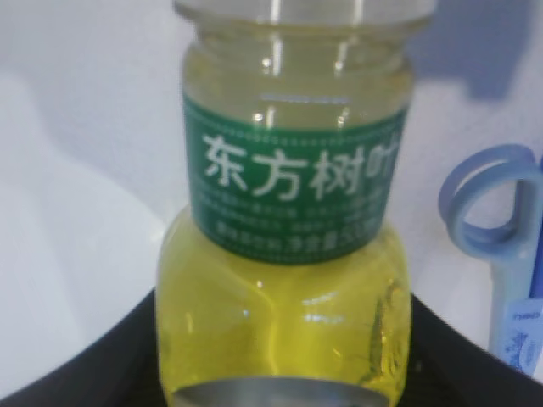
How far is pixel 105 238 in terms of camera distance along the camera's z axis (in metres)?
0.144

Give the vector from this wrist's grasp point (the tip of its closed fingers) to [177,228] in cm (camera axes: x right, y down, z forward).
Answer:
(-3.3, -1.9, 1.7)

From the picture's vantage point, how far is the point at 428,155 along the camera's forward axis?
0.383 ft

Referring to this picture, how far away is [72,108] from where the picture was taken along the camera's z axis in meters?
0.116

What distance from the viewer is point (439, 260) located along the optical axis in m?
0.139

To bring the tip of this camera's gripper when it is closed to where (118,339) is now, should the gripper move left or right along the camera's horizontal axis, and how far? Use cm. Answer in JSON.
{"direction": "left", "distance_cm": 3.2}

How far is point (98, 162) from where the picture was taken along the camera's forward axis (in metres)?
0.126

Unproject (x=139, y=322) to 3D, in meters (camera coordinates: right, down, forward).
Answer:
(-0.028, 0.028, 0.088)

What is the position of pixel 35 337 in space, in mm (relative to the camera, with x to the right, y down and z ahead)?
(-101, 63, 180)

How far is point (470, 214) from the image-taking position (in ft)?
0.414

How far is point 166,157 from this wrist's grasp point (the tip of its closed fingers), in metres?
0.053

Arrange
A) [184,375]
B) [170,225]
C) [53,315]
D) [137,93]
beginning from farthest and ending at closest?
[53,315] → [170,225] → [137,93] → [184,375]

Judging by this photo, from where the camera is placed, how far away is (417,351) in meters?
0.080

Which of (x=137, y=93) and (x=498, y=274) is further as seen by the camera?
(x=498, y=274)

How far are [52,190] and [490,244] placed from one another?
0.454 feet

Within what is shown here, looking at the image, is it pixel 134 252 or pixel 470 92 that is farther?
pixel 134 252

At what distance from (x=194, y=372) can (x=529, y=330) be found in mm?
121

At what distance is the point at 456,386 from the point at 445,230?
0.072 m

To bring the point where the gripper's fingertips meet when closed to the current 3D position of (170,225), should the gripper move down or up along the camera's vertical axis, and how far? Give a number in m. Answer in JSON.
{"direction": "up", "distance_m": 0.020}

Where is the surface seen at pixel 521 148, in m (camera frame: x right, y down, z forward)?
(0.067, -0.011, 0.114)

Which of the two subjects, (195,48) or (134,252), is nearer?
(195,48)

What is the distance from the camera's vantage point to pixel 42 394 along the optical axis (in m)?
0.063

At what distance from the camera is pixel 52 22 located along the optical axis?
0.339 feet

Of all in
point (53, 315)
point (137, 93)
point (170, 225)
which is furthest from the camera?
point (53, 315)

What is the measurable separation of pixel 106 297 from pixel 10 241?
0.039 metres

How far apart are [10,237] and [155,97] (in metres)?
0.081

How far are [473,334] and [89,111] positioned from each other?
0.154 m
